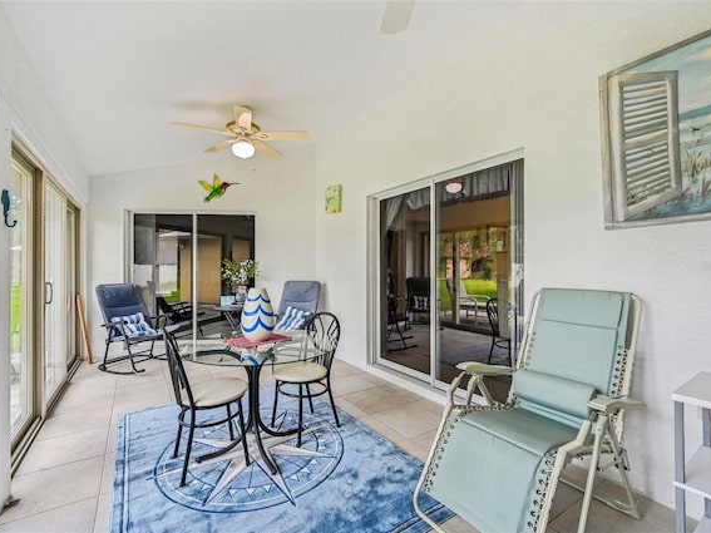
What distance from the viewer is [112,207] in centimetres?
481

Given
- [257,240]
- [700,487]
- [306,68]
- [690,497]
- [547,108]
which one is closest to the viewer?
[700,487]

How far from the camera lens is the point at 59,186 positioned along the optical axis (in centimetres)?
348

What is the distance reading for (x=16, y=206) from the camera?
2512 mm

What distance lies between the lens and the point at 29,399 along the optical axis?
8.85ft

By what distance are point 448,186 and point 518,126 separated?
853mm

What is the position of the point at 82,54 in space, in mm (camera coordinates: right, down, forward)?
(-1800, -1393, 2305)

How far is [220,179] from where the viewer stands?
517cm

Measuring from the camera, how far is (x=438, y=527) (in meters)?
1.71

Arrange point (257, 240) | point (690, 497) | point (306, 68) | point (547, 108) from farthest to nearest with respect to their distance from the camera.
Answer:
point (257, 240), point (306, 68), point (547, 108), point (690, 497)

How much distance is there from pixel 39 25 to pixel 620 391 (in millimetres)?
3711

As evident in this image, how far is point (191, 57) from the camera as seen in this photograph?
2.55m

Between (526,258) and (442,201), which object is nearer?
(526,258)

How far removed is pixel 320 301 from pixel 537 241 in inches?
128

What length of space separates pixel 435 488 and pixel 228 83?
3.26m

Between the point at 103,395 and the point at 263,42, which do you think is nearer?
the point at 263,42

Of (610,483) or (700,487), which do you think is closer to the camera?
(700,487)

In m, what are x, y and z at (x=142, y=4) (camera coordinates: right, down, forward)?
(-1.20, -1.47, 1.98)

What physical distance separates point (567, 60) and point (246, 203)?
13.9ft

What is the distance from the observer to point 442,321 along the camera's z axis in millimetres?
3530

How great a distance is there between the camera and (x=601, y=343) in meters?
1.94

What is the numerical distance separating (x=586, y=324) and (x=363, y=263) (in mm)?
2593

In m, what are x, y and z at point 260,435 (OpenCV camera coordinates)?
(-0.65, 1.15, 2.42)
